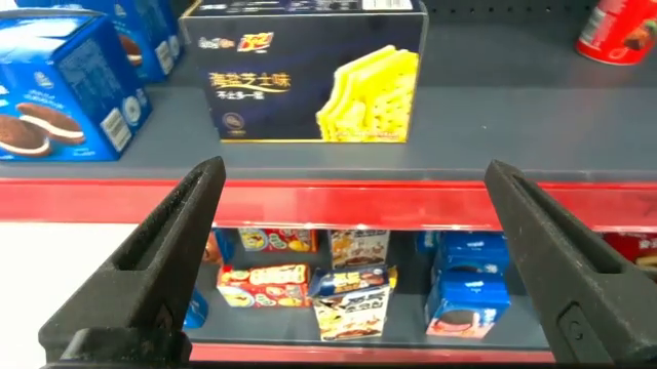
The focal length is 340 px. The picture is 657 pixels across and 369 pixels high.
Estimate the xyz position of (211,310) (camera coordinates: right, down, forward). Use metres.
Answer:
(-0.209, 0.219, 0.596)

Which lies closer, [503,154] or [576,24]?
[503,154]

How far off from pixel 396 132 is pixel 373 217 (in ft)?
0.235

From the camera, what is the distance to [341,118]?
266mm

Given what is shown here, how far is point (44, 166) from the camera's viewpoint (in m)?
0.269

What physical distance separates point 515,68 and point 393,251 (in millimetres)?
421

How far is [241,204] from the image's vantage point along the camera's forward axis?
0.263 metres

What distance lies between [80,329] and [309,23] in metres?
0.207

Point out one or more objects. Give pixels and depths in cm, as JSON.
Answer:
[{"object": "dark biscuit box", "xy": [307, 67], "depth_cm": 23.8}]

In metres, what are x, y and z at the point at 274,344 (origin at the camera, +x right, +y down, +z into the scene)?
(-0.091, 0.264, 0.560)

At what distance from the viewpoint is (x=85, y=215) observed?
10.77 inches

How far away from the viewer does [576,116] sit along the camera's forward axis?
0.981 feet

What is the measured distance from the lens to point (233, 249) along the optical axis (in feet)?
2.183

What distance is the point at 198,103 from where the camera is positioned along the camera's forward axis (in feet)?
1.076

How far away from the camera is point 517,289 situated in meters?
0.630

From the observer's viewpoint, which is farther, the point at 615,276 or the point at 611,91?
the point at 611,91

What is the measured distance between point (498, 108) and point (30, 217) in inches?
16.62
